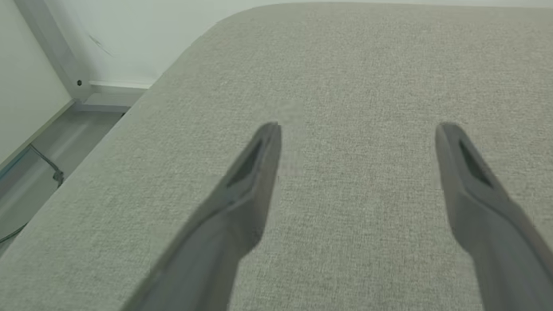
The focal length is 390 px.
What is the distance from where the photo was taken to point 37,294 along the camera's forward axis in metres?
0.257

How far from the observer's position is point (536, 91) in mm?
262

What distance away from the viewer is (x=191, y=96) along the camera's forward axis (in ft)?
1.187

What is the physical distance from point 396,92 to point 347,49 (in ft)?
0.280

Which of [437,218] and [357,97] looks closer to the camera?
[437,218]

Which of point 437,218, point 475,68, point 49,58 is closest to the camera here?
point 437,218

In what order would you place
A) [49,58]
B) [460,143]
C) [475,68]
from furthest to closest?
[49,58] > [475,68] > [460,143]

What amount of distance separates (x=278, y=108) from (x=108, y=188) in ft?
0.425

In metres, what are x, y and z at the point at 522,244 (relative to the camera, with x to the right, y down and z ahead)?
(0.041, 0.016, 0.062)

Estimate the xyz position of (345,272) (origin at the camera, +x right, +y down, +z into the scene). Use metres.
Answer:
(0.037, 0.061, 0.212)

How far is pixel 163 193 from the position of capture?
0.926ft

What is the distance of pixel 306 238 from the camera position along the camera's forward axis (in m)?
0.230

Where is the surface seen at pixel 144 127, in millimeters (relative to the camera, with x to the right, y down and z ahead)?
(-106, -25, 346)

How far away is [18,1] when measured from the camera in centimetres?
71.2

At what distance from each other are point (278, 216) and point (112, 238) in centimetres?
10.4

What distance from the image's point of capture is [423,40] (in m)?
0.347

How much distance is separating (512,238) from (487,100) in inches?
9.33

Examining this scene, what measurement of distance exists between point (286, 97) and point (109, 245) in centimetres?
15.5

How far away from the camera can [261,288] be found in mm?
219

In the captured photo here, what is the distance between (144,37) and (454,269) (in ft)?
2.444

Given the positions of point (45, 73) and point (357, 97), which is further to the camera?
point (45, 73)

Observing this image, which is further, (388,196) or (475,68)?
(475,68)

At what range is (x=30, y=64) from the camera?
0.770 m
